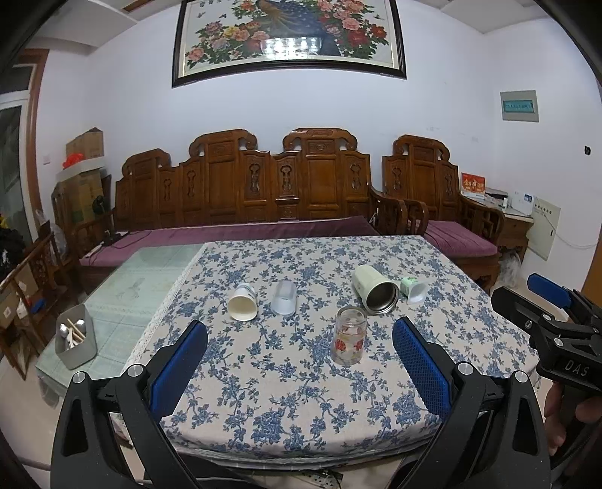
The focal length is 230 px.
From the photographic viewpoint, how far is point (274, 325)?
51.1cm

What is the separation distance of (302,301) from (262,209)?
111.7 centimetres

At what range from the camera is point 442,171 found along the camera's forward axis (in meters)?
1.513

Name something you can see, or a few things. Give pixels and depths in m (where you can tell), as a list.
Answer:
- cream steel tumbler [376,289]: 0.545 m
- blue-flowered tablecloth [301,394]: 0.347 m
- small green-white cup [413,289]: 0.551 m
- white paper cup [244,302]: 0.514 m
- frosted plastic cup [285,298]: 0.537 m
- grey utensil holder [75,341]

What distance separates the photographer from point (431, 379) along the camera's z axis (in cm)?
7.0

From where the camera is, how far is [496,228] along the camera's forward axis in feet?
3.714

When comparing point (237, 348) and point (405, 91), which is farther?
point (405, 91)

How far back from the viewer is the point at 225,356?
0.425 meters

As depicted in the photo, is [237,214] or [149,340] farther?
[237,214]

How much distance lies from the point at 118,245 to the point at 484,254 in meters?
2.429

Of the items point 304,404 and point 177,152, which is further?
point 177,152

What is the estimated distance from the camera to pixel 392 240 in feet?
3.124

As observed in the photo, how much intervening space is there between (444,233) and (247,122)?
1548mm

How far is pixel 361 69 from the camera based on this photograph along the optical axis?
1262 millimetres

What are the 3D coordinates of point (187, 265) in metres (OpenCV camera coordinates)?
(-0.426, 0.036, 0.792)

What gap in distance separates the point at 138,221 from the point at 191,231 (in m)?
0.639

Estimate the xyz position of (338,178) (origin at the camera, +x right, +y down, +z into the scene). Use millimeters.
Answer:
(266, -546, 1549)

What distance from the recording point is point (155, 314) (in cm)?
52.8
